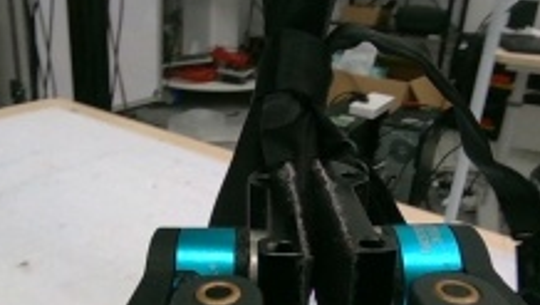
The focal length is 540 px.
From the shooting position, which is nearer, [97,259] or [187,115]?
[97,259]

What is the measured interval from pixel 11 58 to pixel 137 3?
71.7cm

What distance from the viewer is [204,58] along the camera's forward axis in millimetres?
3200

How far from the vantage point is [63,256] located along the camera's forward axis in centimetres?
37.3

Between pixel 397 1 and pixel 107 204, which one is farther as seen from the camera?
pixel 397 1

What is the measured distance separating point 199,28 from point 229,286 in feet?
10.76

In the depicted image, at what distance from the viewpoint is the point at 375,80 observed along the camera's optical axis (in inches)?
103.17

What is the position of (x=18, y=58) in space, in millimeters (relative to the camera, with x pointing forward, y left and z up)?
(2149, 1013, 378)

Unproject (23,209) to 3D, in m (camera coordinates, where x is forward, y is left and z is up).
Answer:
(0.434, 0.204, -0.047)

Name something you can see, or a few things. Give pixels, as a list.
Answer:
- thin black strap (479,157)
- bow tie (298,28)

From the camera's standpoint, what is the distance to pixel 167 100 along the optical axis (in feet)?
10.12

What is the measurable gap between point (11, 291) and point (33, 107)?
43.1cm

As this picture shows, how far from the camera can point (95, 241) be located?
1.298ft

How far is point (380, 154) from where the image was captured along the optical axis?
1750mm

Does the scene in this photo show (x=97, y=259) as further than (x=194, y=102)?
No

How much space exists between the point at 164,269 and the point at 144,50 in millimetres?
2826

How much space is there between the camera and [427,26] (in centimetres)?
293.8

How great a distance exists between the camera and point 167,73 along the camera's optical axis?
3094 mm
